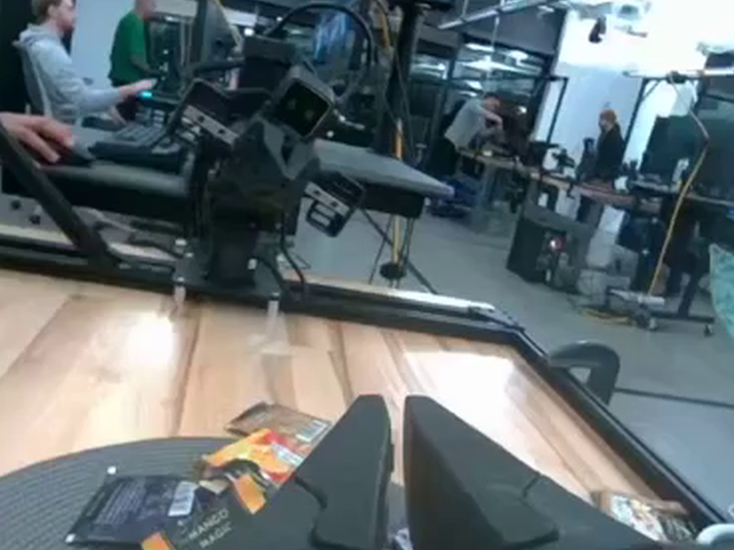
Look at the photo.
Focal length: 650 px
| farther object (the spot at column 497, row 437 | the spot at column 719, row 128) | The spot at column 719, row 128. |
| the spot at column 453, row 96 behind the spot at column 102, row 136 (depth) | 4.35 metres. |
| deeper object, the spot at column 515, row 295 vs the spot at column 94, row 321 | The spot at column 515, row 295. |
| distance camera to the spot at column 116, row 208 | 1.00 metres. |
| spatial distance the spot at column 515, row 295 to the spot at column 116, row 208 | 3.82 metres. |
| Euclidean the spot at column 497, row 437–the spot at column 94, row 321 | 0.39 metres. |
